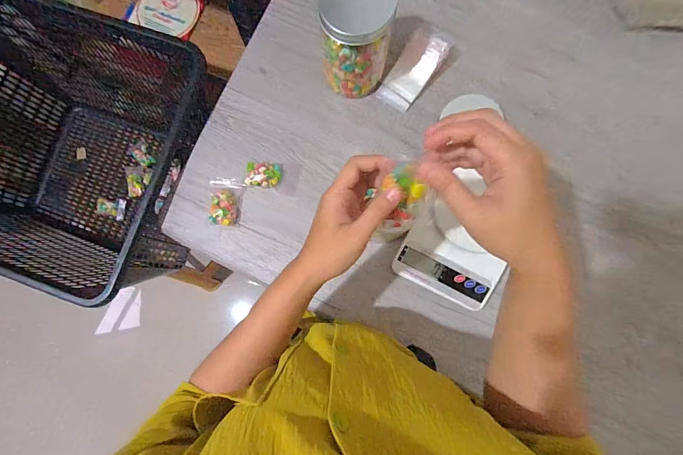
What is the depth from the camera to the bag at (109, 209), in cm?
84.5
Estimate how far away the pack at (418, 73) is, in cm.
48.3
